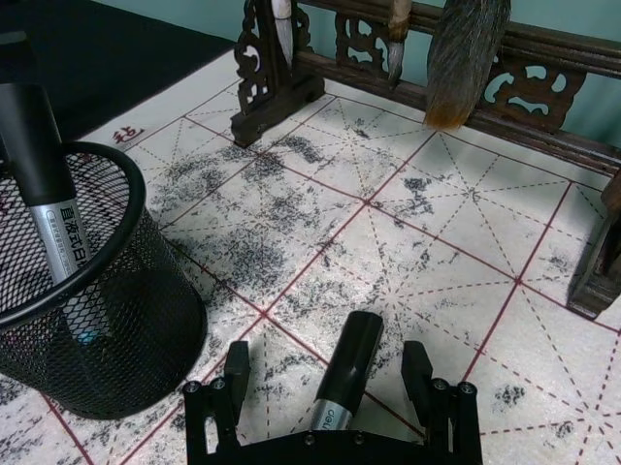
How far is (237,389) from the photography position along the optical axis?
142 mm

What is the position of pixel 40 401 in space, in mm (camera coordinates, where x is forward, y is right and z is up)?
(185, -133, -83)

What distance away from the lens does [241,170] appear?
284mm

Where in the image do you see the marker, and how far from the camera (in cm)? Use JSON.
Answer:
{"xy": [342, 392], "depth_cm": 16.4}

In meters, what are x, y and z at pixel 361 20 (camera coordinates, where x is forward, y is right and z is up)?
(0.229, 0.030, 0.129)

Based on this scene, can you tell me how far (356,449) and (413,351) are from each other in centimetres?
5.6

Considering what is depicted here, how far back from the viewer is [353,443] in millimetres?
107

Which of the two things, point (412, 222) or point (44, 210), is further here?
point (412, 222)

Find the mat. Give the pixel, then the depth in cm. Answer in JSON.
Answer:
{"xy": [456, 243], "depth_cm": 22.7}

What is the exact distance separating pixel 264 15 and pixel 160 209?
149 mm

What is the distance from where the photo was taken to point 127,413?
0.176 meters

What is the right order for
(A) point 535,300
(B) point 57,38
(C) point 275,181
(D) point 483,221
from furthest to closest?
(B) point 57,38 > (C) point 275,181 > (D) point 483,221 > (A) point 535,300

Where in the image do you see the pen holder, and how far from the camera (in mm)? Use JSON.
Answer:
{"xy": [117, 330], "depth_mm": 142}

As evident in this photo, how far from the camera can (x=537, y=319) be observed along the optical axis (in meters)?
0.194

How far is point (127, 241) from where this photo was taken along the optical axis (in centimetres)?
12.5

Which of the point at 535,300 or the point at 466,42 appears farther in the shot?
the point at 535,300

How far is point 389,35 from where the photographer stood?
0.677 ft

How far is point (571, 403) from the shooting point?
0.550ft

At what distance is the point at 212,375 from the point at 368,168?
172 millimetres

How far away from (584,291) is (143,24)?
52.2 cm
